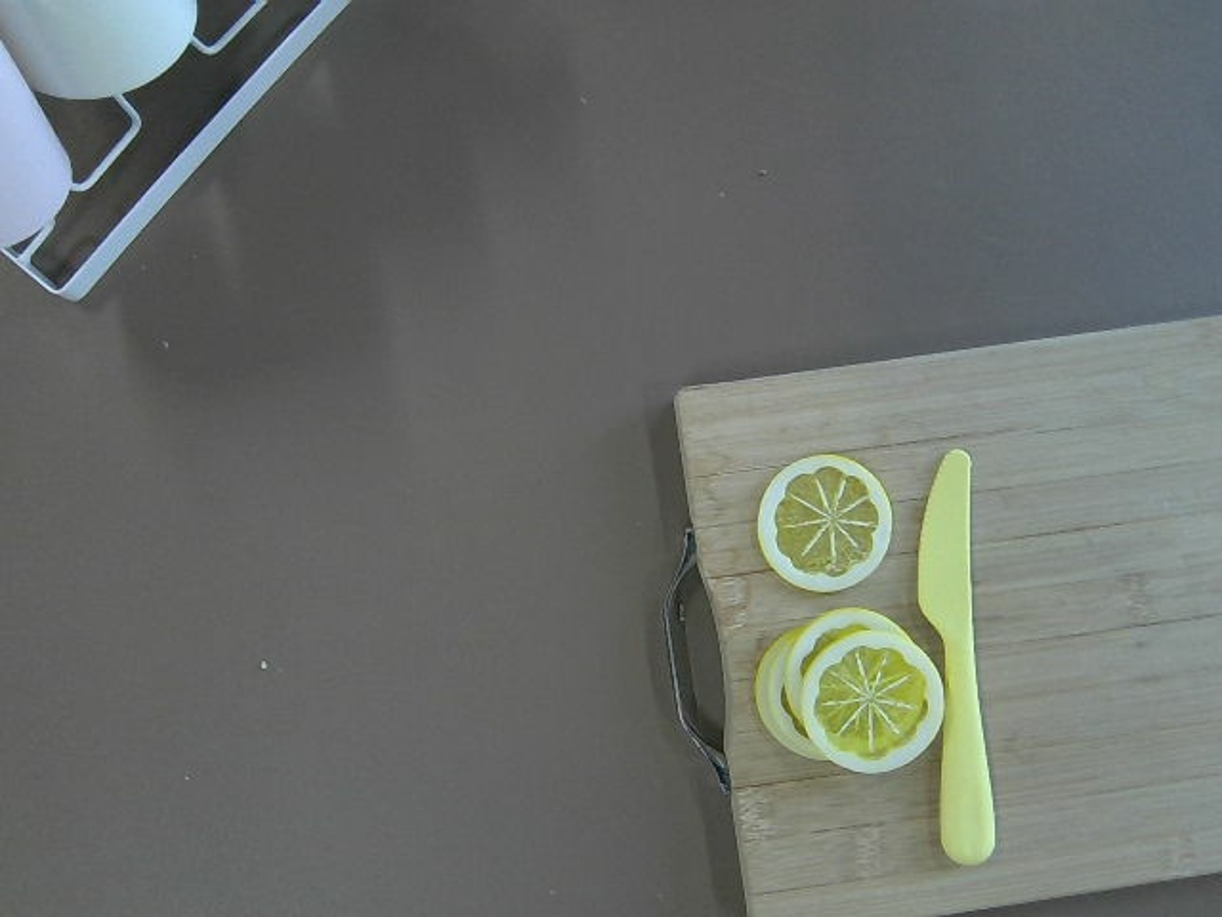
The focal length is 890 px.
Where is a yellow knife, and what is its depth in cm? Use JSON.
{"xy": [951, 658], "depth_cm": 37.4}
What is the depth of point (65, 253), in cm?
40.9
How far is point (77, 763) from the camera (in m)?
0.391
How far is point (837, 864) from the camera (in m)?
0.372
